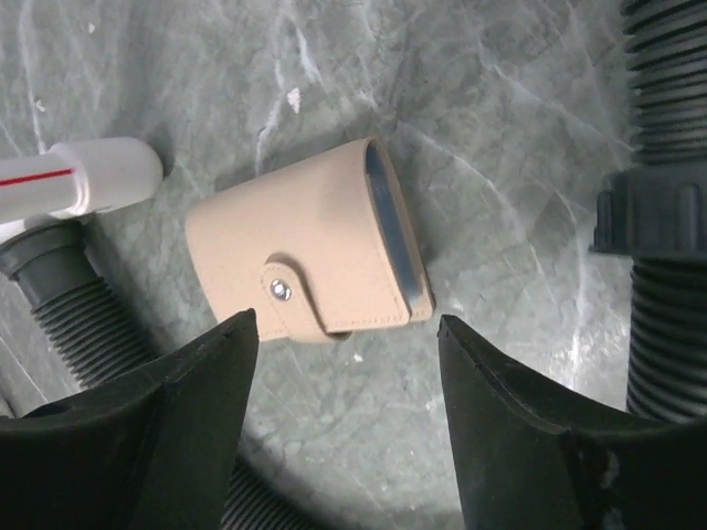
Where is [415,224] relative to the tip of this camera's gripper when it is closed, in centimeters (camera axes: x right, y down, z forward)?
(2.8, -3.4, 4.5)

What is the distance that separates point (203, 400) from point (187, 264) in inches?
7.48

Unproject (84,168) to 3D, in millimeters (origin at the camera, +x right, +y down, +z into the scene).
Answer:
(-119, -43, 214)

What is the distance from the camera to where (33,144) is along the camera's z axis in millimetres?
315

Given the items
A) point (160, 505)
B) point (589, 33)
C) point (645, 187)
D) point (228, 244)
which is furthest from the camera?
point (228, 244)

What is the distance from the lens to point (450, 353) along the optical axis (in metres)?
0.121

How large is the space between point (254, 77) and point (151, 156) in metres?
0.073

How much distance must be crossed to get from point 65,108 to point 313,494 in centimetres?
27.3

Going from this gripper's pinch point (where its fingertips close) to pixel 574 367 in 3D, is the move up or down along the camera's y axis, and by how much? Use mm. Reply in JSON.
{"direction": "down", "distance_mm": 21}

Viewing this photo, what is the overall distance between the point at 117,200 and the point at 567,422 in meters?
0.229

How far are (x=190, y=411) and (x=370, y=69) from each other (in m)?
0.142

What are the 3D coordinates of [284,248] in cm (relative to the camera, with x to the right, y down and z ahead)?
(-2.8, -0.7, 19.6)

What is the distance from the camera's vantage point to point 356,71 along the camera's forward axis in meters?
0.185

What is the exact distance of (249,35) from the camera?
0.205 m

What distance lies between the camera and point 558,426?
6.2 cm

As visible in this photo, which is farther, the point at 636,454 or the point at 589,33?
the point at 589,33

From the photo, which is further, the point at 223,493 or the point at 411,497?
the point at 411,497

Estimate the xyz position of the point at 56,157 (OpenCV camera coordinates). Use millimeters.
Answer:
(-129, -47, 210)

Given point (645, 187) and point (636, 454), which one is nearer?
point (636, 454)

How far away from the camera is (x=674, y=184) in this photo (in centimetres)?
9.9

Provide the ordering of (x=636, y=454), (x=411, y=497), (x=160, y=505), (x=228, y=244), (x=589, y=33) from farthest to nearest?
(x=411, y=497)
(x=228, y=244)
(x=589, y=33)
(x=160, y=505)
(x=636, y=454)

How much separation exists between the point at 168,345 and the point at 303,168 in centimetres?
18.3

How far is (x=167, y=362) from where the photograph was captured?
10.1 centimetres

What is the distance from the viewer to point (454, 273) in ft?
0.632

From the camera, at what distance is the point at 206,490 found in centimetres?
10.1

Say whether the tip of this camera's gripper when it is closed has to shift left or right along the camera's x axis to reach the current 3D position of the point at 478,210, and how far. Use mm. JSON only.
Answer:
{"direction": "right", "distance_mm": 49}

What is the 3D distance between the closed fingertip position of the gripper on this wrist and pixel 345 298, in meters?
0.039
